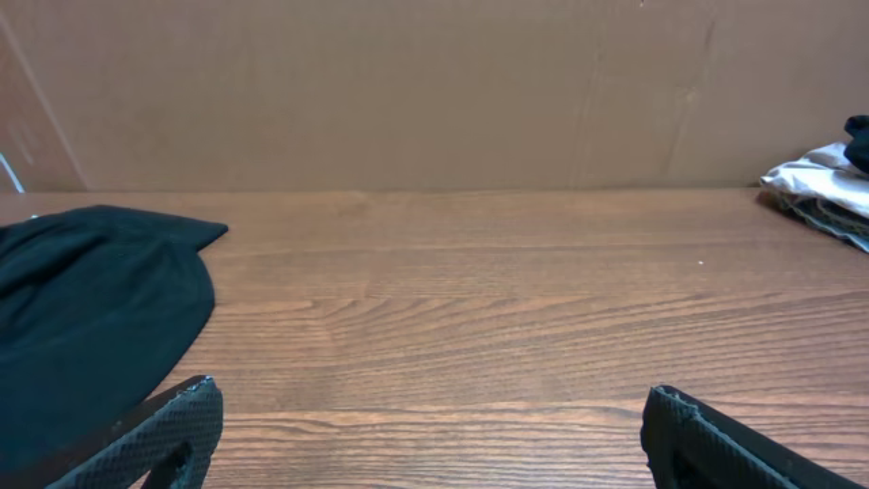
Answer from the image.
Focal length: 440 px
The black fabric at (106,292) lies roughly 39.5 cm from the fingertips.
